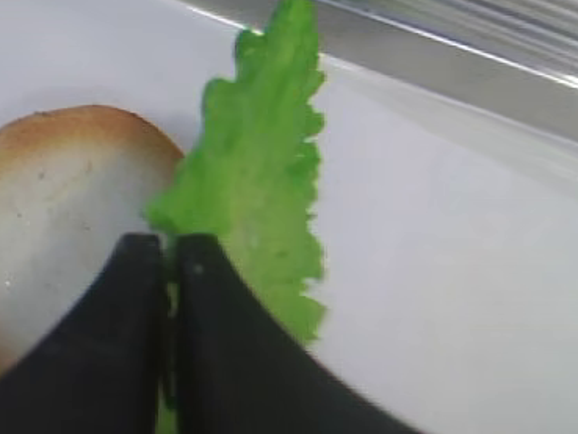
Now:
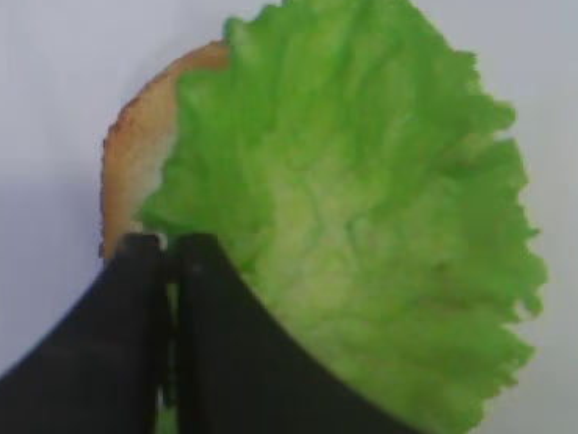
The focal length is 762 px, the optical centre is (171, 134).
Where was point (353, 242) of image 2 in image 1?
hidden
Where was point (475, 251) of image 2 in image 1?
hidden
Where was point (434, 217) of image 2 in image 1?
hidden
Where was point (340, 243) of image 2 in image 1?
hidden
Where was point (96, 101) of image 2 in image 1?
out of view
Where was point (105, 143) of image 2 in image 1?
out of view
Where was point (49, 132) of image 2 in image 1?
out of view
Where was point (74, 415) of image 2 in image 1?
on the gripper
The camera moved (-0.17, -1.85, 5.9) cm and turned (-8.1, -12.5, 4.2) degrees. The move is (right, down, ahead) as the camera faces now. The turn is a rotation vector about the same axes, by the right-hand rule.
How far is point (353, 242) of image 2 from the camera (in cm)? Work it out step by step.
Same point in image 1: hidden, so can't triangulate
Depth by eye: about 15.5 cm
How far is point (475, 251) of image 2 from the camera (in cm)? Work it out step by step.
Same point in image 1: hidden, so can't triangulate
Depth by eye: about 15.7 cm
